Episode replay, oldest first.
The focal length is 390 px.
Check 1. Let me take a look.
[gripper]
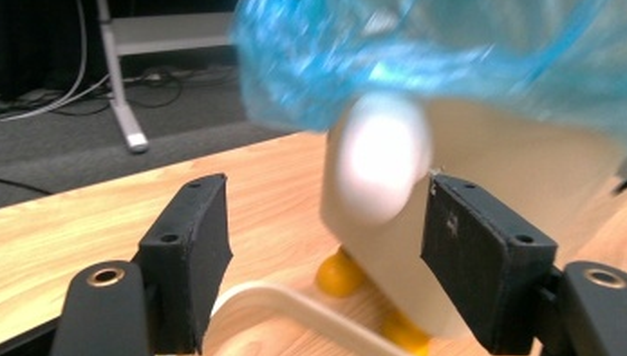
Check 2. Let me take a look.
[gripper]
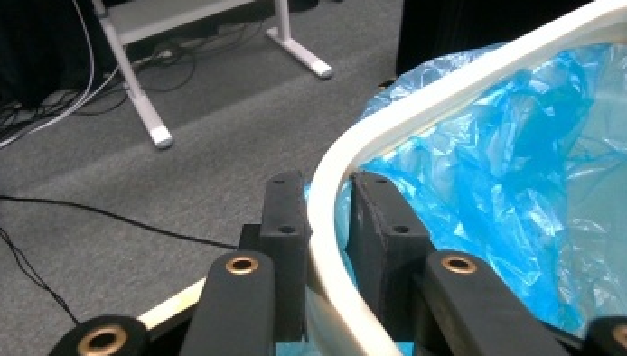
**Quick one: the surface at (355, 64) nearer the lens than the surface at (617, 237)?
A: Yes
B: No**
B

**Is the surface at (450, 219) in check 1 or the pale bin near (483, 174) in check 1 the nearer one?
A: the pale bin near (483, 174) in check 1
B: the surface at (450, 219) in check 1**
B

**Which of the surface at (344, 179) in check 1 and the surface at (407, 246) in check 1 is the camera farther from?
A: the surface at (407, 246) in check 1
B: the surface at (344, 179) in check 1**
A

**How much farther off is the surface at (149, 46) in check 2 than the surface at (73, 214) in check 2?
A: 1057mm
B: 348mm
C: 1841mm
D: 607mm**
D

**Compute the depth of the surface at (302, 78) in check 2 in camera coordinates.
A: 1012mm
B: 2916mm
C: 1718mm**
C

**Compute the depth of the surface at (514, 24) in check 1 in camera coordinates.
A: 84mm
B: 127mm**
B

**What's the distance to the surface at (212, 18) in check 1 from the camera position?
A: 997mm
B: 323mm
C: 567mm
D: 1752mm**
D

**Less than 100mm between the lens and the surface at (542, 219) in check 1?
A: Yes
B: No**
B

